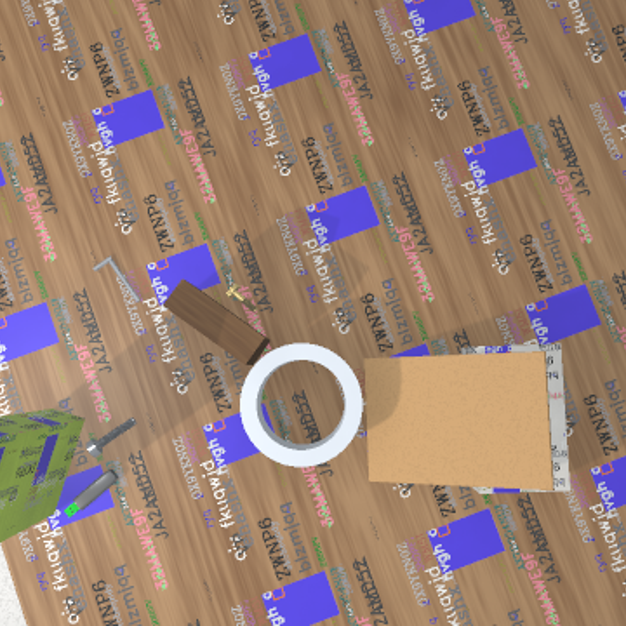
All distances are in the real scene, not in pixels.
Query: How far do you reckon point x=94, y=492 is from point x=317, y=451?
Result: 0.205 m.
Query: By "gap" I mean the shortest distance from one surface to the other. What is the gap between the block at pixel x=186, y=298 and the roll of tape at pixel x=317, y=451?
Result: 0.005 m.
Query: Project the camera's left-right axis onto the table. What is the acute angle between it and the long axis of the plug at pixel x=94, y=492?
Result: 41 degrees.
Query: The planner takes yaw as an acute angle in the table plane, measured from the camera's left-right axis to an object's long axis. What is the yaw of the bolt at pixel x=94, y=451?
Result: 35 degrees.
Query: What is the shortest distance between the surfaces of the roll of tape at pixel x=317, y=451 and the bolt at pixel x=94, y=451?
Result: 0.098 m.
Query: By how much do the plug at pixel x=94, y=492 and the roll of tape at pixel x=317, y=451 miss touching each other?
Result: 0.126 m.
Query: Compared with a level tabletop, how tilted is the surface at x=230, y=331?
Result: 0 degrees.
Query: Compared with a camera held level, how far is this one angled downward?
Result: 86 degrees.
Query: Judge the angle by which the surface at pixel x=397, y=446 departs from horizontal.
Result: 30 degrees.
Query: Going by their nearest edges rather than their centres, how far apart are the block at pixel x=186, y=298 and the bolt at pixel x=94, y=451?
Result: 0.100 m.
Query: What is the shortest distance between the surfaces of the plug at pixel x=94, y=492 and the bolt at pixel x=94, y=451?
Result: 0.016 m.
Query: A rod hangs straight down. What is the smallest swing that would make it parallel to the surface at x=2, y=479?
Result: 0 degrees.
